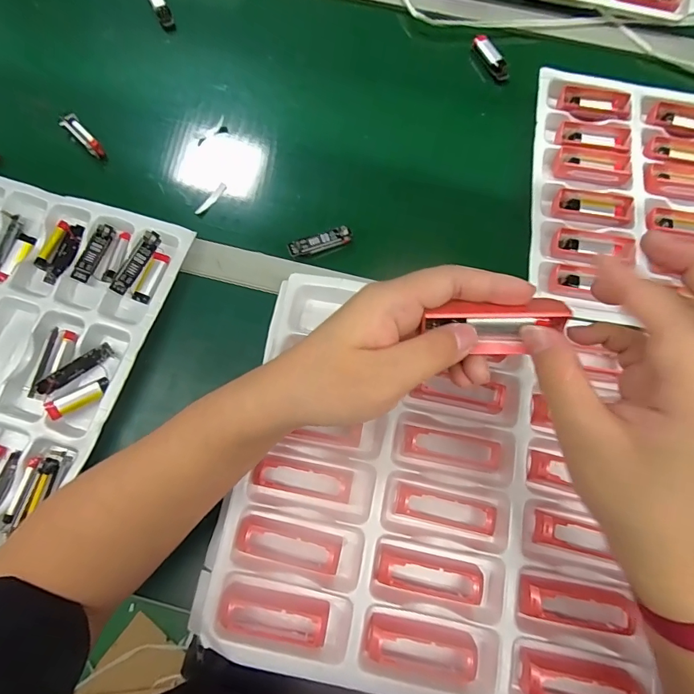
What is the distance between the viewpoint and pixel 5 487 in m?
0.38

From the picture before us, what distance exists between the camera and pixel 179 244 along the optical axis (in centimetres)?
43.3

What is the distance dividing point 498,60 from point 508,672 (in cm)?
64.7

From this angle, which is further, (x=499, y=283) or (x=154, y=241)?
(x=154, y=241)

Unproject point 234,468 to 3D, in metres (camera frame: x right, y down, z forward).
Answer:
(-0.072, 0.077, 0.270)

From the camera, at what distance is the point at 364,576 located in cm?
32.5

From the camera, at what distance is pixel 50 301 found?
418 mm

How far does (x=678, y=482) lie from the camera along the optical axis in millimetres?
186

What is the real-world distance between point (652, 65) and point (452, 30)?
0.875ft

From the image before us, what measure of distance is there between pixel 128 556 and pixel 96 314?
237 mm

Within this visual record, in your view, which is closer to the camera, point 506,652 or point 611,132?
point 506,652

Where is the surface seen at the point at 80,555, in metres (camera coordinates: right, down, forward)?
(-0.166, 0.130, 0.263)

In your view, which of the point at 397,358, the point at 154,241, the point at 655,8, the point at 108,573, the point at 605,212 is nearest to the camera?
the point at 397,358

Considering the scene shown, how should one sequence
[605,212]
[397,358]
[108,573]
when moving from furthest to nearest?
[605,212], [108,573], [397,358]

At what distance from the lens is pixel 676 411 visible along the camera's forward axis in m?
0.18

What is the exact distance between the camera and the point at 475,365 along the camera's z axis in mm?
245

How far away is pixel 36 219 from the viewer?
44.9cm

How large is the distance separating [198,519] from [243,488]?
4.3cm

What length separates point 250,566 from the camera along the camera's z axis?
12.86 inches

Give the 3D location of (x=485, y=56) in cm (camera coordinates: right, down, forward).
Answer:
(17.8, -37.2, 54.2)

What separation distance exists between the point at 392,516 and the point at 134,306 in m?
0.33

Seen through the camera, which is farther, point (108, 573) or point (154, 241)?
point (154, 241)

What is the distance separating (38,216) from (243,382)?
368 mm
